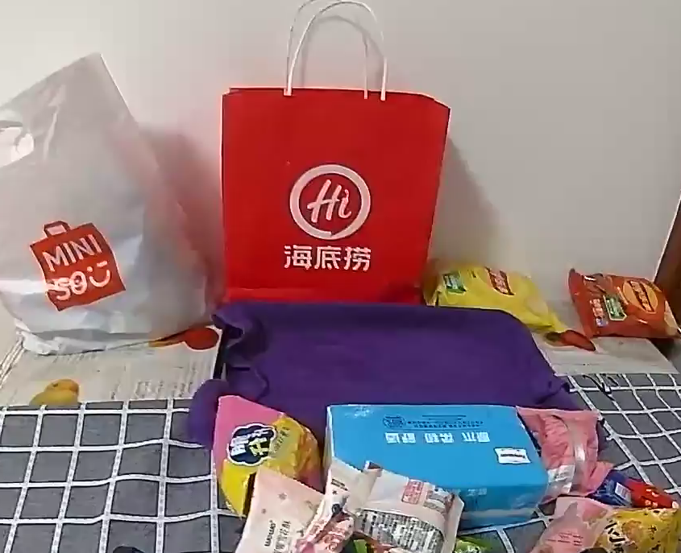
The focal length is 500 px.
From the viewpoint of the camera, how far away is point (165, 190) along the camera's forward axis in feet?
1.712

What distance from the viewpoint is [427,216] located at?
21.35 inches

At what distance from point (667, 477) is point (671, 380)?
20.3 cm

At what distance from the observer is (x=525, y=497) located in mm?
311

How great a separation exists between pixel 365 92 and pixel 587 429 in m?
0.438

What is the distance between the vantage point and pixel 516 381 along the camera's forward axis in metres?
0.490

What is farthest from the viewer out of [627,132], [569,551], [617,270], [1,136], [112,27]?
[617,270]

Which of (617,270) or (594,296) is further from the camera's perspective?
(617,270)

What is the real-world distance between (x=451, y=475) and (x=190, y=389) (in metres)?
0.276

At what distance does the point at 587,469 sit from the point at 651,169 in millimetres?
540

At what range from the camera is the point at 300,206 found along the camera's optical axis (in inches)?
20.93

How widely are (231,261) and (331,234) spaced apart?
11.4 cm

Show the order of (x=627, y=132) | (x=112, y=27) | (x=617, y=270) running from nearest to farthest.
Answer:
(x=112, y=27) < (x=627, y=132) < (x=617, y=270)

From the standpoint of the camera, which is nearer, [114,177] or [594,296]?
[114,177]

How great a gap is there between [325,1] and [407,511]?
537 millimetres

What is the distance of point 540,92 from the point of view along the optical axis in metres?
0.598

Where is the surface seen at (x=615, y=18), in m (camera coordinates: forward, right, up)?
(0.547, 0.358, 0.389)

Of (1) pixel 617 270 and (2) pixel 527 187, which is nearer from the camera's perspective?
(2) pixel 527 187

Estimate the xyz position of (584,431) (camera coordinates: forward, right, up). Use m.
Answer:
(0.363, 0.204, -0.120)

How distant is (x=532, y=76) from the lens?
58.6 centimetres

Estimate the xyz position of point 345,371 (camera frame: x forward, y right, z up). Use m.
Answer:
(0.503, 0.005, -0.097)

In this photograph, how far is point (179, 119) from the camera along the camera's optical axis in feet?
1.848

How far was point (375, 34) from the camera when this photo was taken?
548 mm
